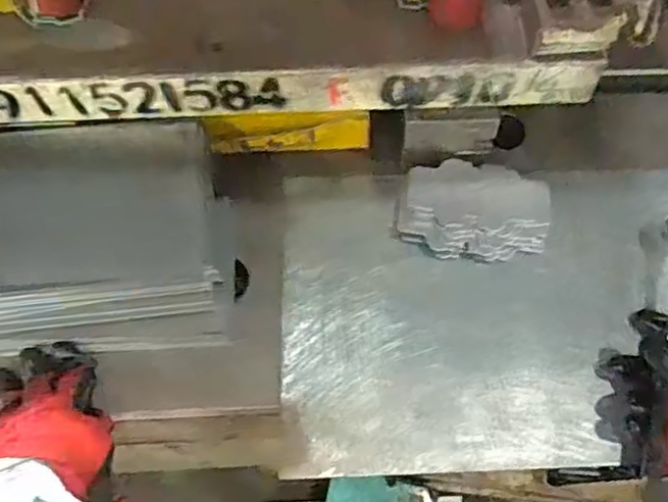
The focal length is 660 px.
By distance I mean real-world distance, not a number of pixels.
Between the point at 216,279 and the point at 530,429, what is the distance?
273mm

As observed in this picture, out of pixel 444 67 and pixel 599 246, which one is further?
pixel 599 246

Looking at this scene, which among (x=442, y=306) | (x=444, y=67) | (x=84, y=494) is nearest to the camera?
(x=84, y=494)

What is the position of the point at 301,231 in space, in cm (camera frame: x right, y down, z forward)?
(-2.7, -1.6, 58.5)

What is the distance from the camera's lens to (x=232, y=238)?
571 millimetres

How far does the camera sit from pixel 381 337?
0.536 metres

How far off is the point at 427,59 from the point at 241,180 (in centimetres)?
20.1

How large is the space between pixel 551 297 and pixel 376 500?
0.750 meters

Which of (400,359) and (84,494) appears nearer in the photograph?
(84,494)

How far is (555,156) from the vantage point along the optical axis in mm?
603

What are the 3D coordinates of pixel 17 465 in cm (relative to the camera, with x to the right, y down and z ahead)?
(-18.4, 12.7, 39.5)

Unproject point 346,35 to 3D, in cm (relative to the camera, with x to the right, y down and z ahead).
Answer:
(1.1, -15.8, 50.4)

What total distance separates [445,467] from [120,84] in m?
0.374

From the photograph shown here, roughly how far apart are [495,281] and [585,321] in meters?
0.082

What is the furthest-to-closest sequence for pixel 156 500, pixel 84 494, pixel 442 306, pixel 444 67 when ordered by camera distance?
pixel 156 500, pixel 442 306, pixel 444 67, pixel 84 494

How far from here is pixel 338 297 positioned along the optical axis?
551 millimetres

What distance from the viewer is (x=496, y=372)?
0.522 metres

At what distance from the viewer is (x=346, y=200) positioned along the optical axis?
0.597 metres

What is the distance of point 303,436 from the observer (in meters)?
0.502

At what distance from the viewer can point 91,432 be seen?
0.450 metres

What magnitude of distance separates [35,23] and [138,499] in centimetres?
126.0

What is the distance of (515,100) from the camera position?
1.702ft
